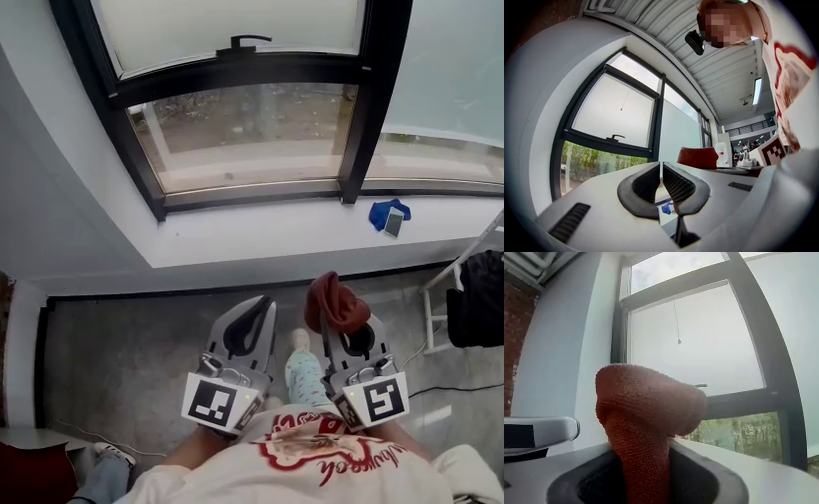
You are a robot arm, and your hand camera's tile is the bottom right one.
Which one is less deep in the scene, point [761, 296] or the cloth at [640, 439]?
the cloth at [640, 439]
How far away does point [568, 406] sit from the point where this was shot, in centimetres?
70 centimetres
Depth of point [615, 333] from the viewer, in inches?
41 inches
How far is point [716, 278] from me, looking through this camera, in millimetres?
878 millimetres
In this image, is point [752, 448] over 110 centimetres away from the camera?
no
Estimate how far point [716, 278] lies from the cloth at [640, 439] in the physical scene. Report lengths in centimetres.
113 centimetres
